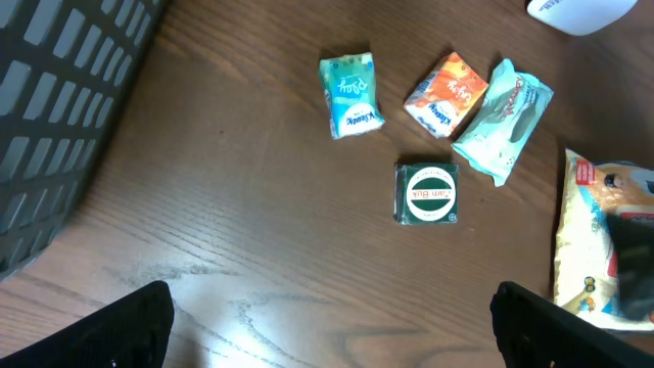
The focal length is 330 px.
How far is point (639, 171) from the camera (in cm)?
35.2
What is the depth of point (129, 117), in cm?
30.9
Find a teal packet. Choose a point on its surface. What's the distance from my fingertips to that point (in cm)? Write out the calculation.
Where the fingertips would meet: at (326, 302), depth ≈ 9.5 cm
Teal packet: at (492, 142), depth ≈ 34.0 cm
Ahead = object depth - fingertip depth = 34.0 - 9.5 = 24.5 cm
Right of the fingertips ≈ 16.8 cm
Down from the fingertips ≈ -7.7 cm
Total distance = √(ahead² + right² + down²) = √(24.5² + 16.8² + (-7.7)²) = 30.7 cm
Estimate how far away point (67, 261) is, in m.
0.308
